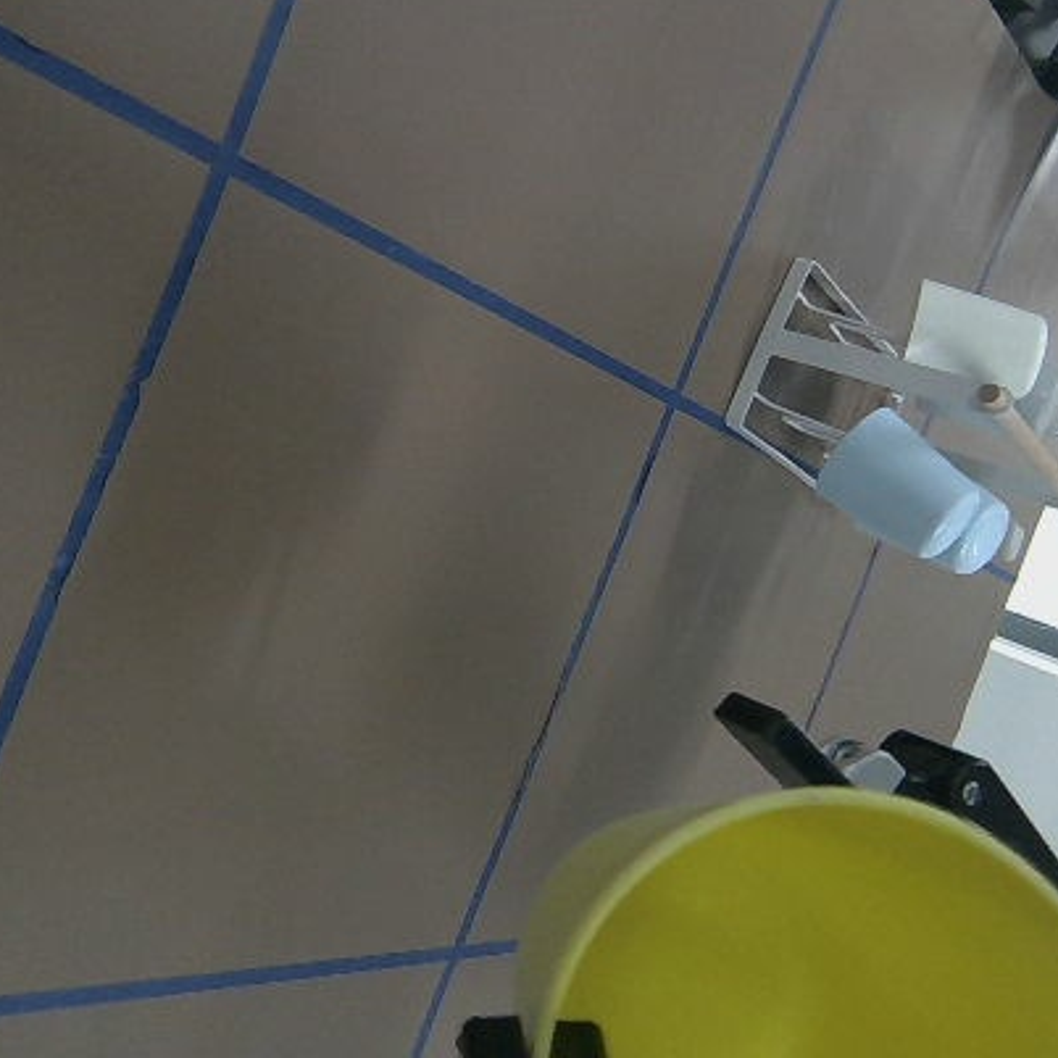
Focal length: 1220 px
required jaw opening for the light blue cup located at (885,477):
6.8 cm
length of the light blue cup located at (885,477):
9.9 cm
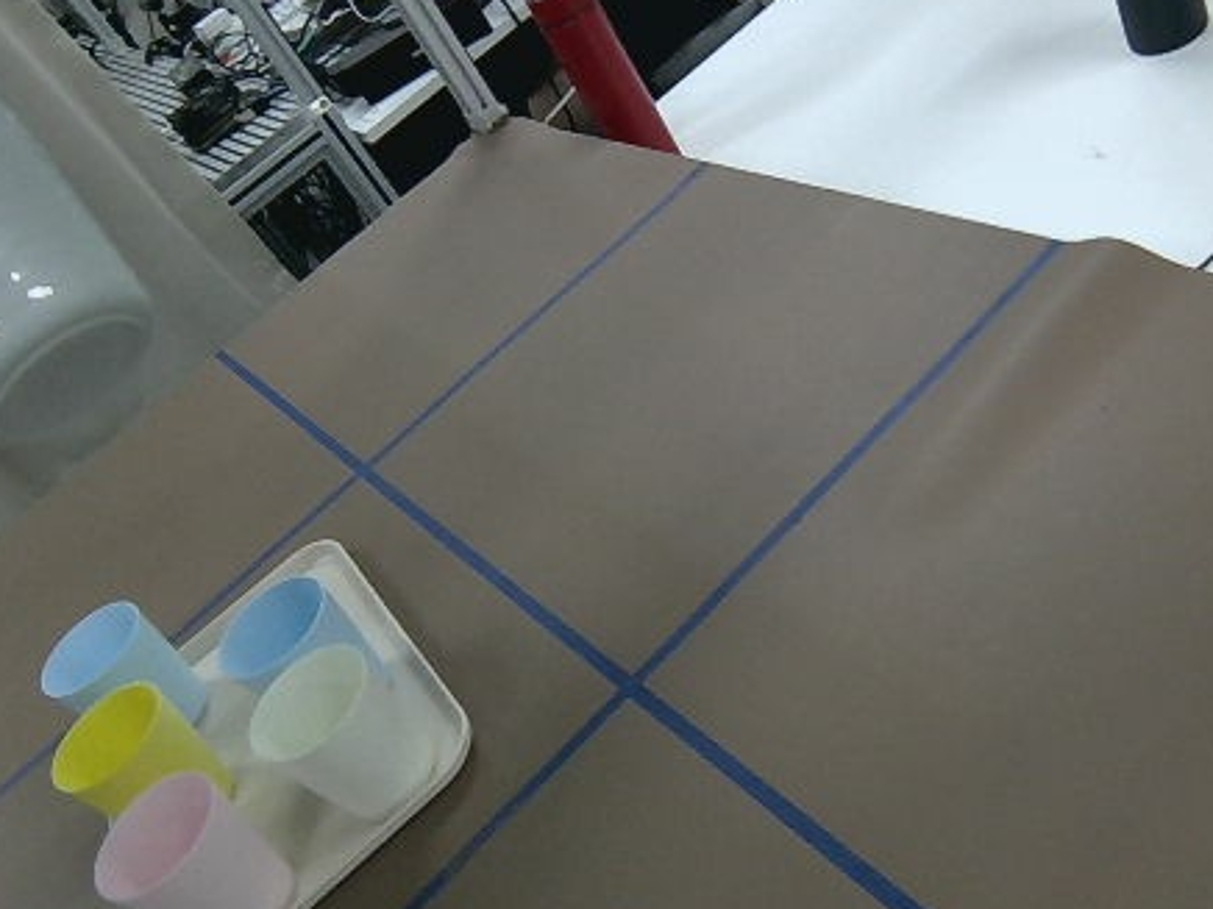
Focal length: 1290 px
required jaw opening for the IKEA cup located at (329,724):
6.7 cm
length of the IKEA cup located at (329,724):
10.0 cm
